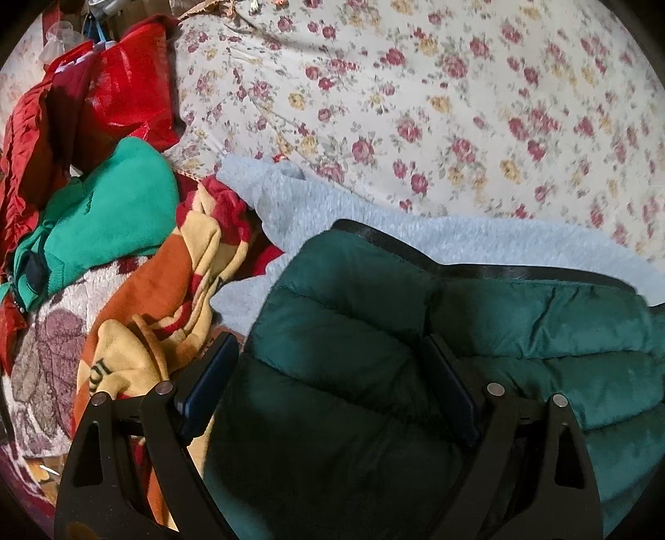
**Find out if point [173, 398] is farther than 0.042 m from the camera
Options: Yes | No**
Yes

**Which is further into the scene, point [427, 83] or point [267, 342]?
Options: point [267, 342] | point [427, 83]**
point [427, 83]

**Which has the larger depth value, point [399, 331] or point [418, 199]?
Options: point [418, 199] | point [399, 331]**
point [418, 199]

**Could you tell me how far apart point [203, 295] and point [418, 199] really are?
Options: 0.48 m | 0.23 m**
0.23 m

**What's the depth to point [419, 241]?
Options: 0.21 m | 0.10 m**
0.21 m

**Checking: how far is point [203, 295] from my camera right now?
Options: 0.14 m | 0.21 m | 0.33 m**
0.21 m

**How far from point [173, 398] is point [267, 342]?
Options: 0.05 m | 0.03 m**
0.05 m

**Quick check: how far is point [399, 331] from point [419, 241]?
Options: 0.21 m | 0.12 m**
0.12 m

